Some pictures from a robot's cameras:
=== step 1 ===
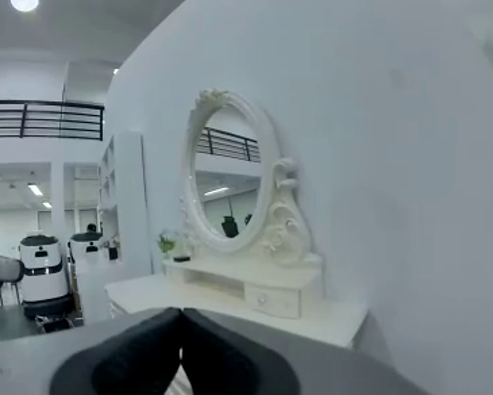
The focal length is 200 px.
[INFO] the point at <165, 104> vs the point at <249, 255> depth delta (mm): 566
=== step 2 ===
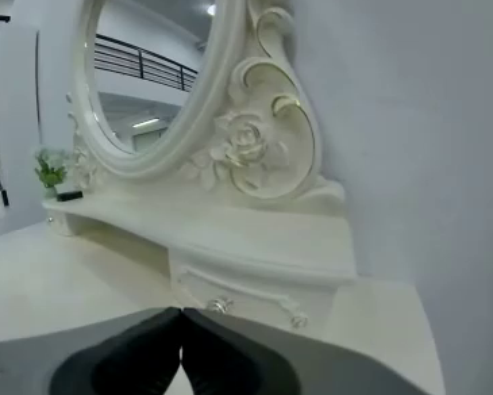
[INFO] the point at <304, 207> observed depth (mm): 301
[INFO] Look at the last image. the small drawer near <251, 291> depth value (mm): 196
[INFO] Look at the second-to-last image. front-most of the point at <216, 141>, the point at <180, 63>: point at <216, 141>
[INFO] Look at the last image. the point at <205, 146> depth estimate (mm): 333
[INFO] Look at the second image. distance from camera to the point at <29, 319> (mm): 150
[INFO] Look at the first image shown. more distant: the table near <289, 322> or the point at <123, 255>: point at <123, 255>
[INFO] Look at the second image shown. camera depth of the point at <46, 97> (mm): 722
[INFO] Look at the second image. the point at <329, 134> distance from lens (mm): 306
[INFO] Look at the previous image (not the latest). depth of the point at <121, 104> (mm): 2332
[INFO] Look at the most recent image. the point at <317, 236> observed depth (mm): 230
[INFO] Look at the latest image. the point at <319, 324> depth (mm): 189
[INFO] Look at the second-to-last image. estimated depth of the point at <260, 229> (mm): 773
